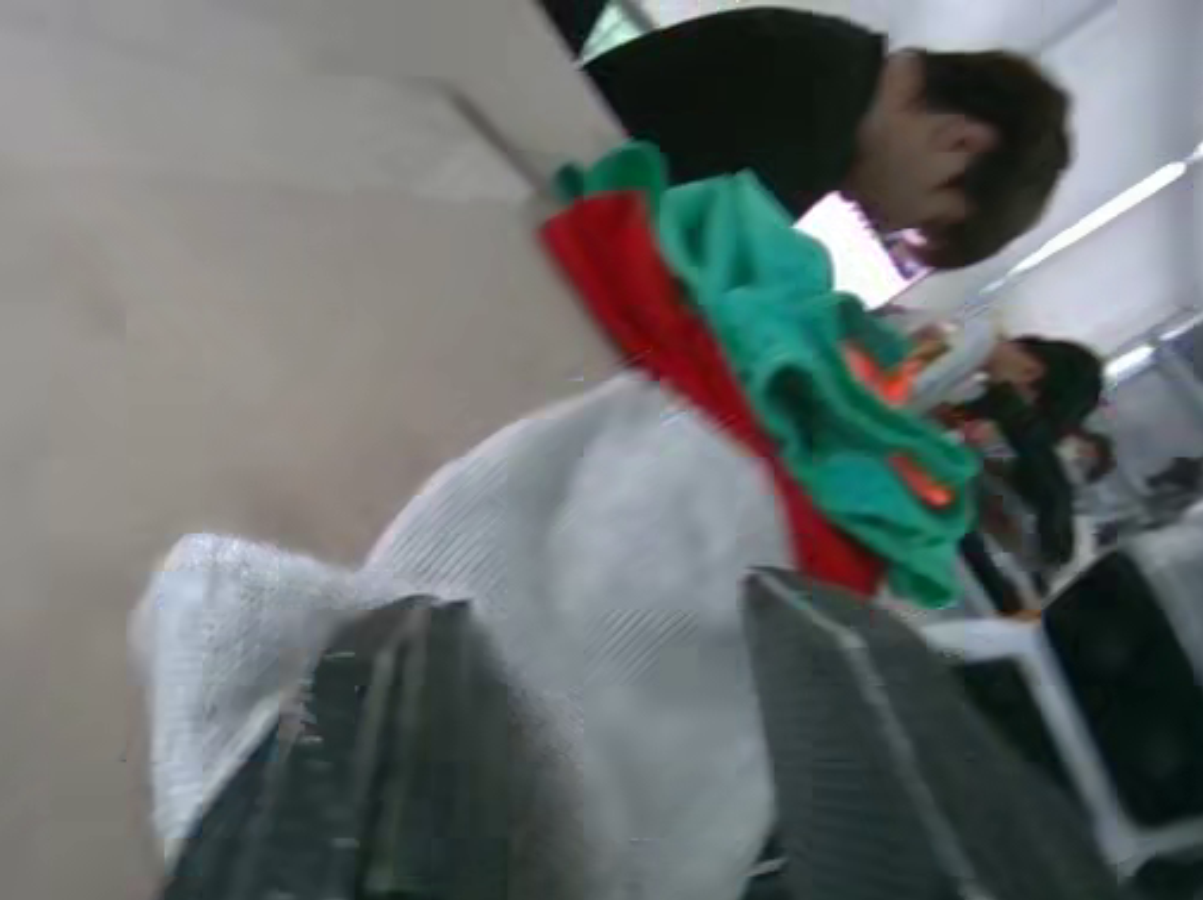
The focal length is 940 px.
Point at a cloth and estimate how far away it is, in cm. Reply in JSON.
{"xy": [753, 272], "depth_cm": 44.4}
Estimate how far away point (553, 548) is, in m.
0.131
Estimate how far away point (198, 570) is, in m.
0.089
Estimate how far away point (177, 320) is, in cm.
15.1
